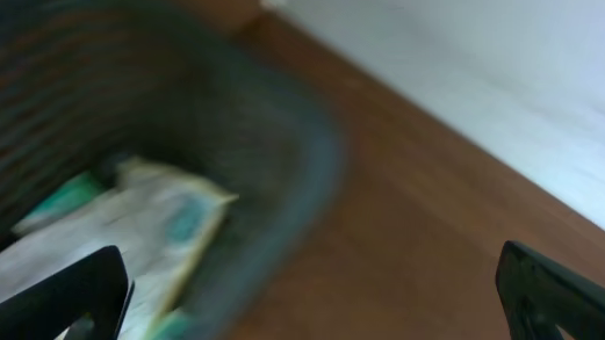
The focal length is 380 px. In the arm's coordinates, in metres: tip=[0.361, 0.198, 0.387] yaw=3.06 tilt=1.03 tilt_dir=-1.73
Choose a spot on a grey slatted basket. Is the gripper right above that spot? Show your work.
Grey slatted basket: at (89, 74)
Spot straight below the gripper: below the picture
Gap right in the picture ≈ -0.207 m
Gap up in the picture ≈ 0.237 m
Picture right, in the arm's axes = (cos(yaw), sin(yaw)) = (cos(3.06), sin(3.06)) = (-0.997, 0.082)
Picture up, in the arm's axes = (-sin(yaw), cos(yaw)) = (-0.082, -0.997)
Move = gap right × picture right + gap up × picture up = -0.207 × (-0.997, 0.082) + 0.237 × (-0.082, -0.997) = (0.187, -0.253) m
New position = tip + move = (0.361, 0.198) + (0.187, -0.253) = (0.548, -0.055) m
Distance to move = √(0.187² + (-0.253)²) = 0.315 m
Lined up (within 0.02 m)? 0.315 ≥ 0.02, so no
